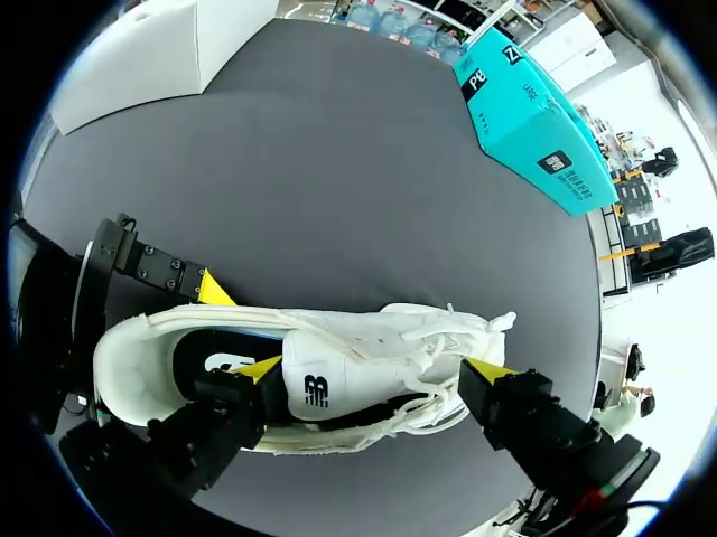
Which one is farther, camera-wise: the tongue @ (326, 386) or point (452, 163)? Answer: point (452, 163)
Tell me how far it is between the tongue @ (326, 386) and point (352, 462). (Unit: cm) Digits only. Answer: 14.7
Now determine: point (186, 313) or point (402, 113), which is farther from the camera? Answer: point (402, 113)
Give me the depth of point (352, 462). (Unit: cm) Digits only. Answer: 17.1
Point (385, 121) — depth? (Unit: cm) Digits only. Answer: 24.5
